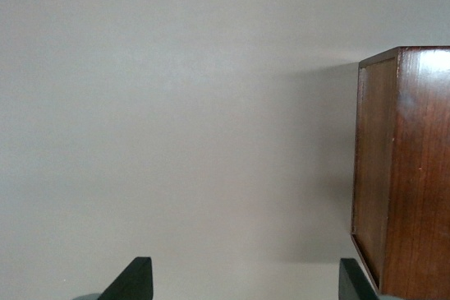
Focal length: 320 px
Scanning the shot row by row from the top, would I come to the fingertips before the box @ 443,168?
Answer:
no
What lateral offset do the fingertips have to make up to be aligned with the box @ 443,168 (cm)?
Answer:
right: 23.8 centimetres
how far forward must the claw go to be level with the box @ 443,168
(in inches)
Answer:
9.6 inches
